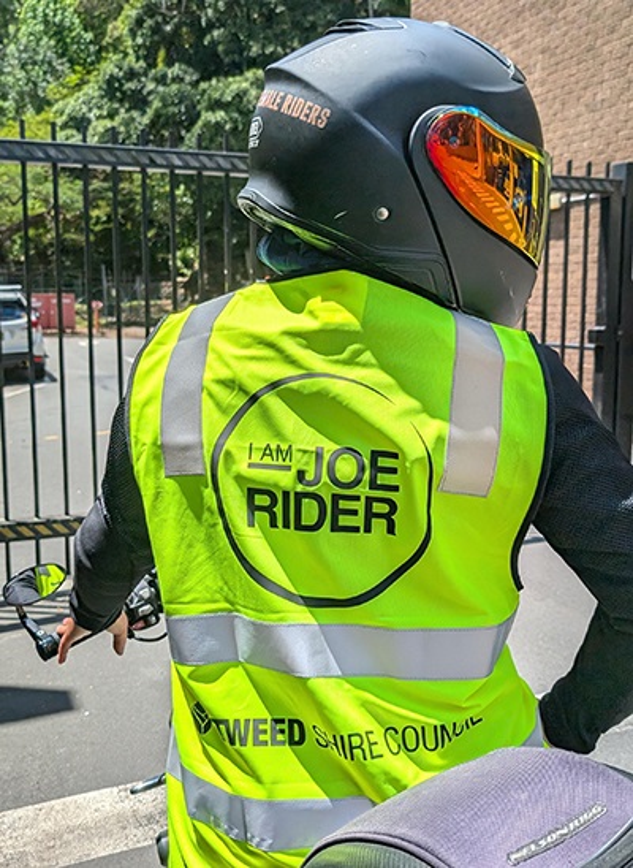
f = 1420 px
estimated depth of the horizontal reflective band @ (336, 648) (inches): 53.1
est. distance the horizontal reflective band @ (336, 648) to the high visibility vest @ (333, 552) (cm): 9.1
